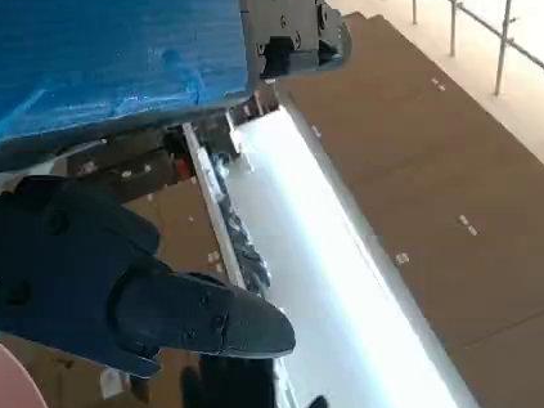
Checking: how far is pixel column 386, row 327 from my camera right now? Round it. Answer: 250 cm
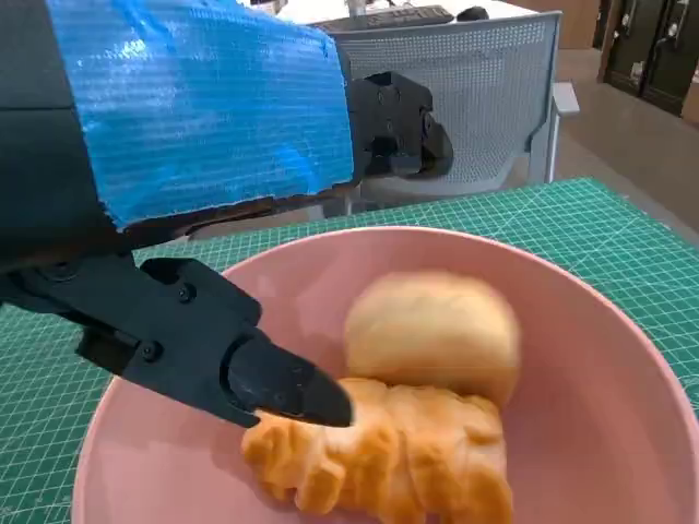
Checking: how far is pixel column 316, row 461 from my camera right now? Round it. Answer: 17 cm
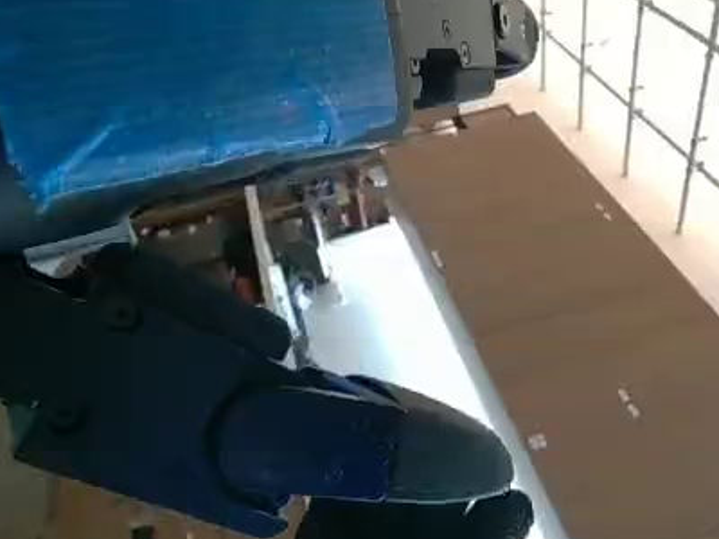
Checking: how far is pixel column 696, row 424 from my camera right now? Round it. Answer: 218 cm
